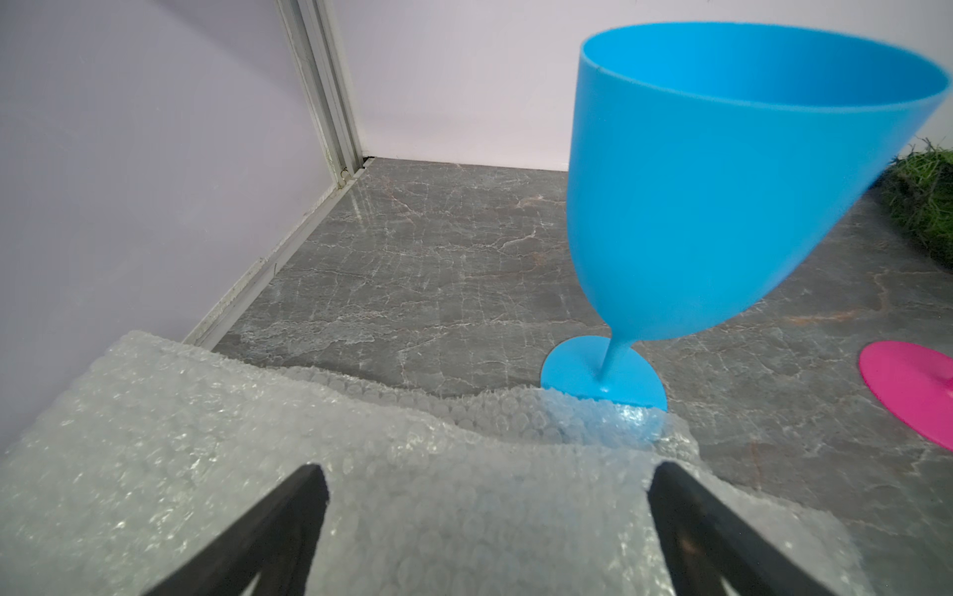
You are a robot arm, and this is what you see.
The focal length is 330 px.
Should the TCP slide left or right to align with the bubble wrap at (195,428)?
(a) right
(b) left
(b) left
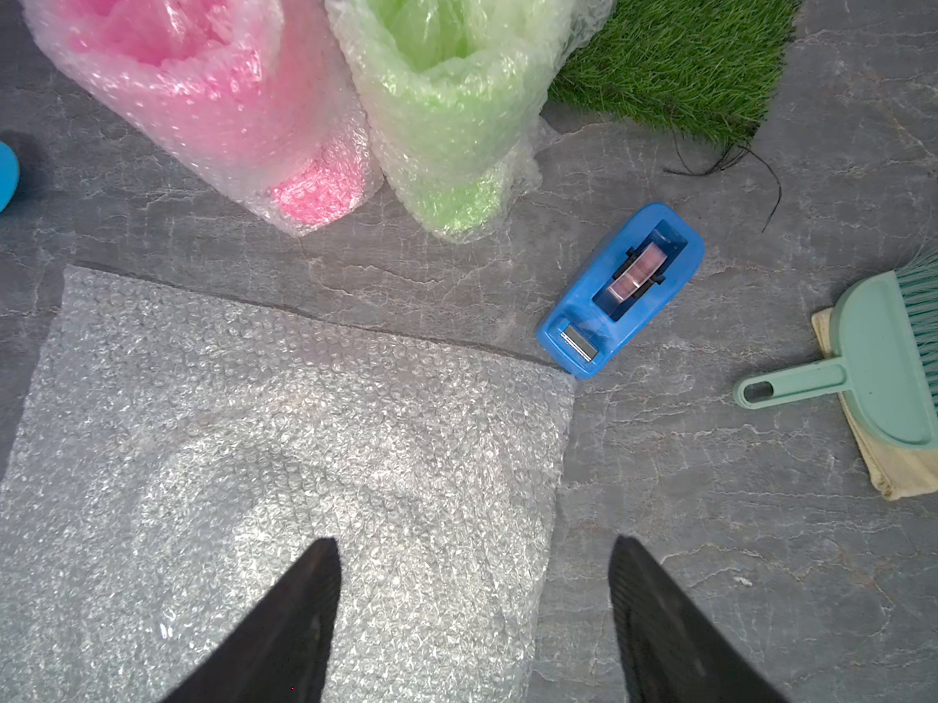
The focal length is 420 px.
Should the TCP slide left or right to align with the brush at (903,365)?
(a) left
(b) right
(b) right
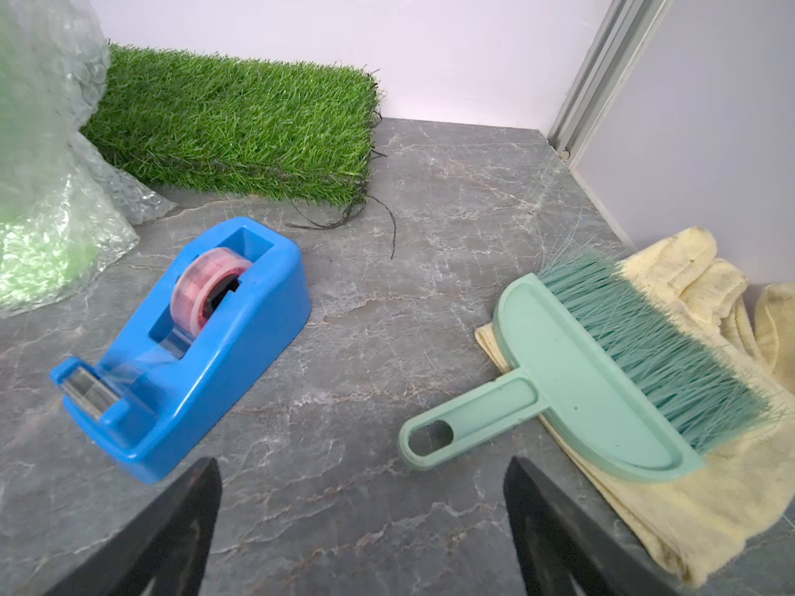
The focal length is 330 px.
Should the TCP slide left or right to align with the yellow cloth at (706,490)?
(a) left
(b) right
(b) right
